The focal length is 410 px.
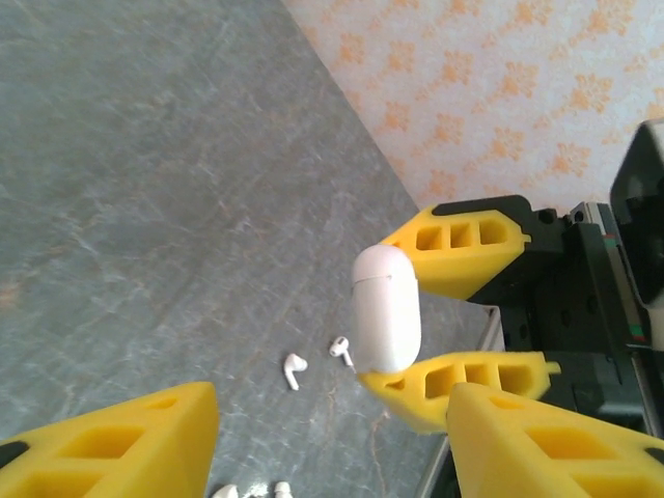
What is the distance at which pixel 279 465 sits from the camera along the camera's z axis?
0.34m

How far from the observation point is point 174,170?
1.283ft

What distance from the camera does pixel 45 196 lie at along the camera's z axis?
0.30 m

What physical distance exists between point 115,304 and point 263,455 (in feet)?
0.55

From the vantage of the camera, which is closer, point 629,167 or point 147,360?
point 629,167

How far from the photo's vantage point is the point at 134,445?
6.3cm

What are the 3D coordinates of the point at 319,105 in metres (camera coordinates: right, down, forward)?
(-0.012, -0.219, 0.618)

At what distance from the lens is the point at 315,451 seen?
365 mm

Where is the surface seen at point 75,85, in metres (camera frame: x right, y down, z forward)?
(-0.223, -0.145, 0.357)

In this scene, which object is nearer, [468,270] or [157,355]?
[468,270]

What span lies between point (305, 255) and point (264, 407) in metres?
0.17

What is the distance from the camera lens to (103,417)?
0.229 feet

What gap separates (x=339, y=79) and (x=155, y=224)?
1.676 ft

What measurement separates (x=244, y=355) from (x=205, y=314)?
0.161ft

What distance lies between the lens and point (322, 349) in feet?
1.38

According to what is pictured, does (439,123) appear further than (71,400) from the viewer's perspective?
Yes

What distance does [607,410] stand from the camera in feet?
0.41

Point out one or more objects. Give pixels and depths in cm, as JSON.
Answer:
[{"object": "white earbuds", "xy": [294, 369], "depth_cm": 38.1}]
